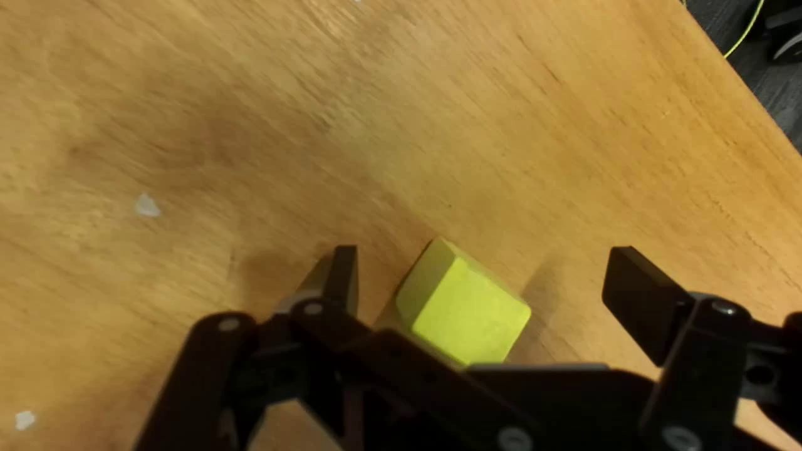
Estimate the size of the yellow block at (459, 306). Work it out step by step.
True size ≈ 4.6 cm
Edge pixels: (410, 272), (513, 344)
Size in pixels = sqrt((513 - 410)^2 + (344 - 272)^2) = 126 px
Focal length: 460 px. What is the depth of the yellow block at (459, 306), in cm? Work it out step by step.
Distance from the camera = focal length * true size / size in pixels = 460 * 4.6 / 126 = 16.8 cm
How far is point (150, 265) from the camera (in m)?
0.16
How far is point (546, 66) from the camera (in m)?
0.20
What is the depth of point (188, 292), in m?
0.16
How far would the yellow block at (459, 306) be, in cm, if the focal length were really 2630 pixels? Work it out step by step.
Distance from the camera = focal length * true size / size in pixels = 2630 * 4.6 / 126 = 96.0 cm
